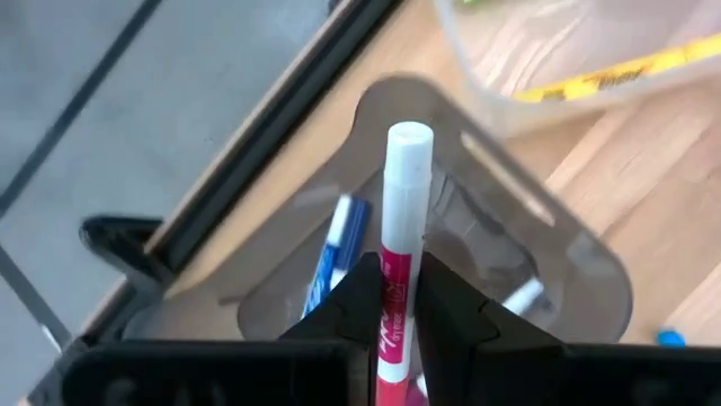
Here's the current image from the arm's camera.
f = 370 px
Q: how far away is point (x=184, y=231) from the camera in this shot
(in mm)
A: about 252 millimeters
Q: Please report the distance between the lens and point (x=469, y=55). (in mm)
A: about 235 millimeters
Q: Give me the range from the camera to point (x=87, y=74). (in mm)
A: about 1462 millimeters
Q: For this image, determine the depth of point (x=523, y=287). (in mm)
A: about 209 millimeters
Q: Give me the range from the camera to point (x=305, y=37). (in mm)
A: about 1259 millimeters
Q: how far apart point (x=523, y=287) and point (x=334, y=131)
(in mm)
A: about 154 millimeters
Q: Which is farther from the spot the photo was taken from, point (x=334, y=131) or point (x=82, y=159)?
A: point (x=82, y=159)
